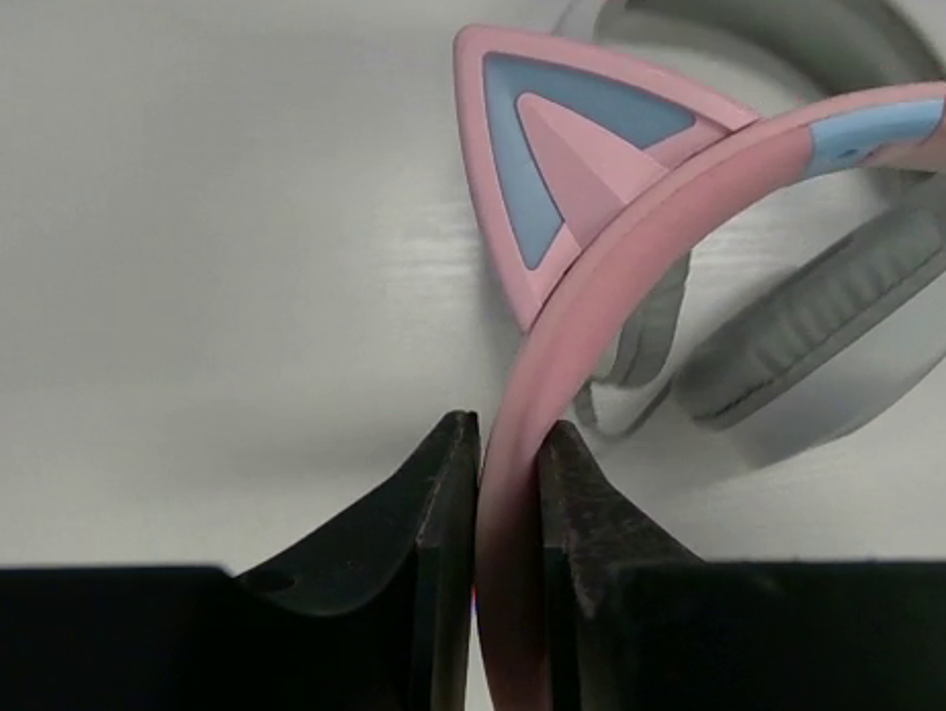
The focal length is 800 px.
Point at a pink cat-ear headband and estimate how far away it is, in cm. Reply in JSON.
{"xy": [541, 97], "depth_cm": 13.0}
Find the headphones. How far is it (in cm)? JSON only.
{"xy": [813, 357], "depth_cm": 25.4}
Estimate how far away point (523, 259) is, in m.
0.13
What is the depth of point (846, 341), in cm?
25.3
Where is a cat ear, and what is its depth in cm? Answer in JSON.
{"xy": [572, 126], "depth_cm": 12.9}
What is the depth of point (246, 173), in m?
0.31
